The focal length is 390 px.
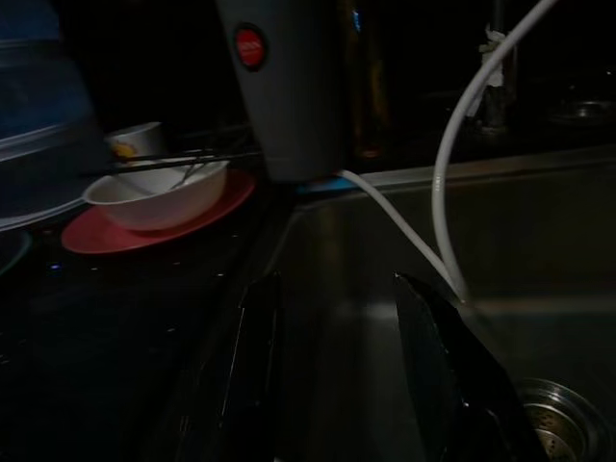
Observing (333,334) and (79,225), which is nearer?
(79,225)

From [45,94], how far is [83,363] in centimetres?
44.9

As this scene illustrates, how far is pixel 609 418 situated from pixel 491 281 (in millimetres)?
187

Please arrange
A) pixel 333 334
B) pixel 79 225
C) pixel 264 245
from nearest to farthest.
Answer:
pixel 264 245
pixel 79 225
pixel 333 334

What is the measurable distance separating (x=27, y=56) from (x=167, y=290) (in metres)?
0.408

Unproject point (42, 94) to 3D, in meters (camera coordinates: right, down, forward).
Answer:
(-0.365, -0.175, 0.532)

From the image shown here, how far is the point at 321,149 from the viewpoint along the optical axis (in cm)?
47.0

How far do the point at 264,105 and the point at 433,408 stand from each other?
41.4cm

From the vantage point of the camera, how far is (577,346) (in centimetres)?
47.0

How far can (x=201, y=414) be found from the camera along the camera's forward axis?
0.206ft

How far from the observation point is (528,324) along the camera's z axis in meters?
0.502

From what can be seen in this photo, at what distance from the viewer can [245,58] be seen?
16.72 inches

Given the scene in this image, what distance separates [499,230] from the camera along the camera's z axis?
1.612 ft

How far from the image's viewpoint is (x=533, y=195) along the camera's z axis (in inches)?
18.39

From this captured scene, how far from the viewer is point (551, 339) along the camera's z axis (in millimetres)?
483

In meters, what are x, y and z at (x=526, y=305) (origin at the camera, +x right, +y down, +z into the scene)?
(0.295, 0.112, 0.515)

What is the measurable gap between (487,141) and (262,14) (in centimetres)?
31.3

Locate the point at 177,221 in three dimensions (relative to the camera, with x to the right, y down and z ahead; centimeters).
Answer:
(-13.3, 0.0, 39.7)

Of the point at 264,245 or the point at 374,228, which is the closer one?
the point at 264,245

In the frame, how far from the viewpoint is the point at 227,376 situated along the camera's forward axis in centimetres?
6.8

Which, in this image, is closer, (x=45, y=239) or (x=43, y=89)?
(x=45, y=239)

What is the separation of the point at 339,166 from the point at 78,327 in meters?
0.333

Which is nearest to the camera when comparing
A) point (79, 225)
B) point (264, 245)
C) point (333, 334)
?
point (264, 245)
